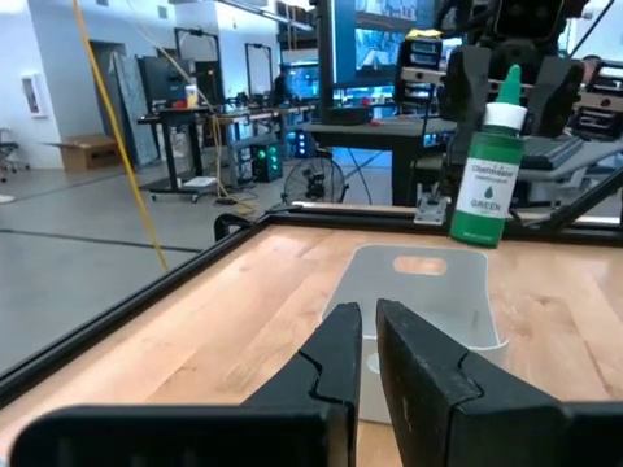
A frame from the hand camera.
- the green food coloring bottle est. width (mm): 34
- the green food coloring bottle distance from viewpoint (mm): 275
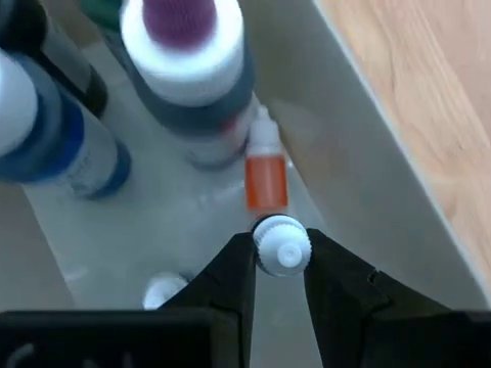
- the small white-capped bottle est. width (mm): 14
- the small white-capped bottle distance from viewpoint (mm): 85
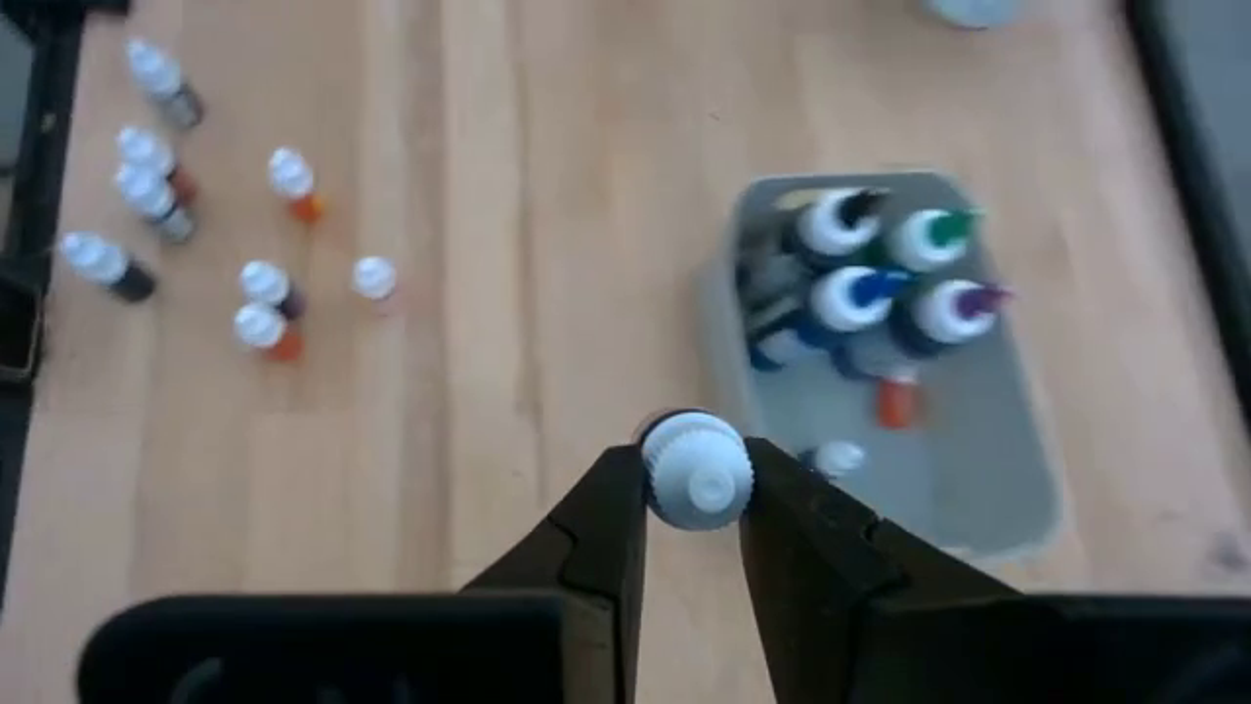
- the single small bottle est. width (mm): 15
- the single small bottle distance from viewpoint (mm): 88
